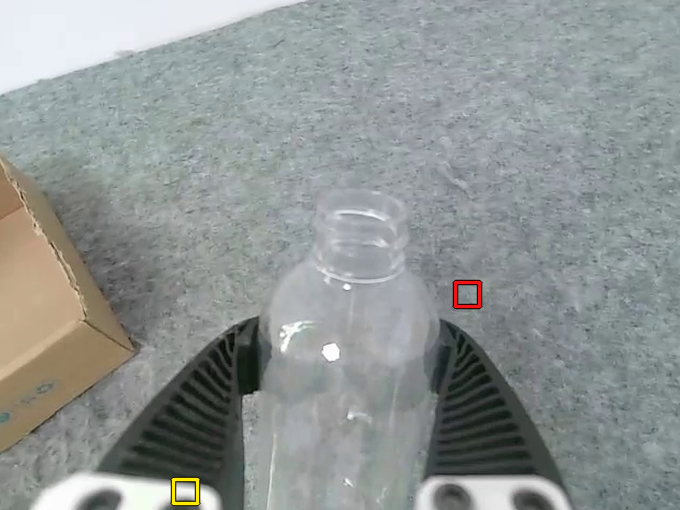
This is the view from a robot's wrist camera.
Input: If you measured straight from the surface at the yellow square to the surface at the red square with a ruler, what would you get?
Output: Roughly 0.203 metres
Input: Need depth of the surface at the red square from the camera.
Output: Roughly 0.253 metres
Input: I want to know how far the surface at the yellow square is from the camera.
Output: Roughly 0.070 metres
